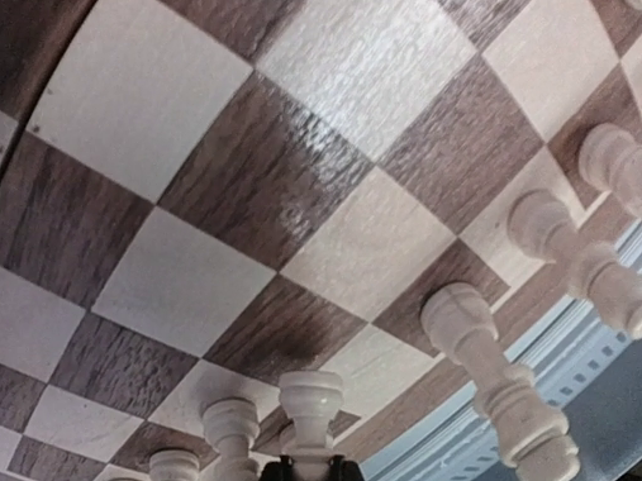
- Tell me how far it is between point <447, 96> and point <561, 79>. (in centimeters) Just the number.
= 3.0
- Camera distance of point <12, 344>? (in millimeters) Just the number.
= 84
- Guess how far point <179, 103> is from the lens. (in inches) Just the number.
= 2.7
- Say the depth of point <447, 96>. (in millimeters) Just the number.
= 78
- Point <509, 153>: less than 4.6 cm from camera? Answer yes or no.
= No.
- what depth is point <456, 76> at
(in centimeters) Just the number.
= 7.6
